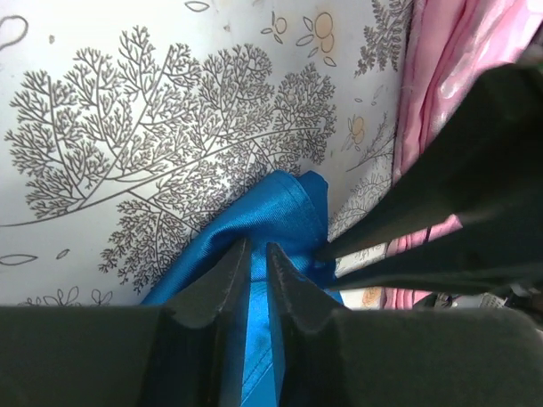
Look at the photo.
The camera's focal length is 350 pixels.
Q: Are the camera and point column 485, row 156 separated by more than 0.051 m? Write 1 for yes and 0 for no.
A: 1
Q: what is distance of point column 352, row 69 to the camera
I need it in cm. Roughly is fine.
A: 17 cm.
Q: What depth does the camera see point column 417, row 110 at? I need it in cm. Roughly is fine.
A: 21 cm.
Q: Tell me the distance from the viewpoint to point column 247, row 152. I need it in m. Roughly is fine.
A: 0.14 m.
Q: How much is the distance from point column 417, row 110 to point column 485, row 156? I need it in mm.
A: 98 mm.
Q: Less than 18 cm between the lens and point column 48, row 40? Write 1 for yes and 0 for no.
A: 1
